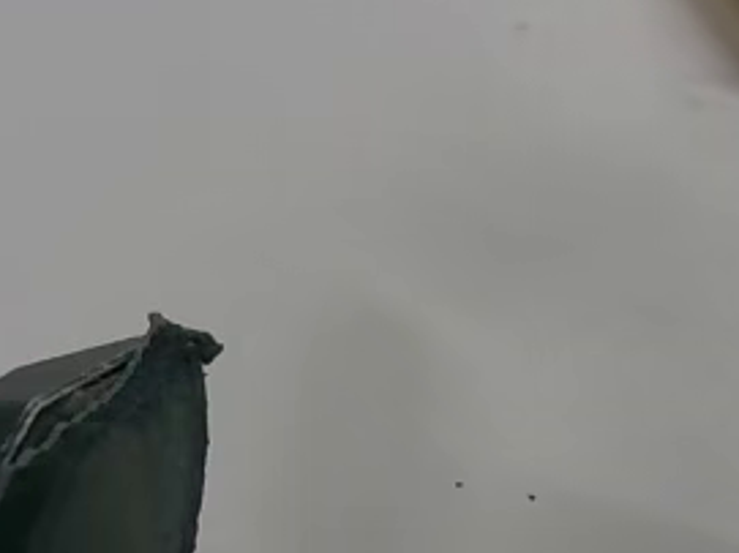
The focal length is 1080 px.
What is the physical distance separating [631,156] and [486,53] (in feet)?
0.086

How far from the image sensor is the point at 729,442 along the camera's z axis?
11.6 cm

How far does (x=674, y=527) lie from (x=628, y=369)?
20mm

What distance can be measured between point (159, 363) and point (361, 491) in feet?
0.134

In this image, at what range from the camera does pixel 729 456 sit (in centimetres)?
11.5

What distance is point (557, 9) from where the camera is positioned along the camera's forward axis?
150 mm

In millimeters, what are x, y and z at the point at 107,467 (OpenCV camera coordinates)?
(-17, 13, 73)

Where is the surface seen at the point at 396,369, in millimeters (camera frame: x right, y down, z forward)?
(3, 11, 129)

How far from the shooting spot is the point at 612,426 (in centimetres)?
12.1

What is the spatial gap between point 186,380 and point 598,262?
0.058m

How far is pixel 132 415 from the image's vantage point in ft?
0.261

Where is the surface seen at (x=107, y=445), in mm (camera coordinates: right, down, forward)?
(-17, 11, 74)

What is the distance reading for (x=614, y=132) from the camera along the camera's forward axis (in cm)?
13.9

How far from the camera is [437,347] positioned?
13.0cm

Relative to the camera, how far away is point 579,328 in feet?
0.418

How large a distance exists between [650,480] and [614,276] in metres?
0.027

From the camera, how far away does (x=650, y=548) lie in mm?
112
